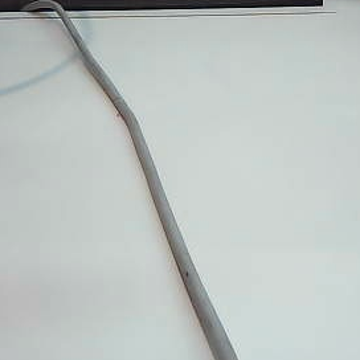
The camera sees the point at 200,181 at a depth of 35.7 centimeters.
The camera sees the point at 333,117 at a depth of 40.4 centimeters.
The camera sees the point at 283,231 at a depth of 31.4 centimeters.
The camera sees the point at 68,96 at a depth of 46.3 centimeters.
The camera sees the point at 34,30 at a depth of 58.2 centimeters.
The camera sees the point at 40,30 at a depth of 58.1 centimeters.
Relative to the camera, the point at 352,152 sits at a depth of 36.7 centimeters.
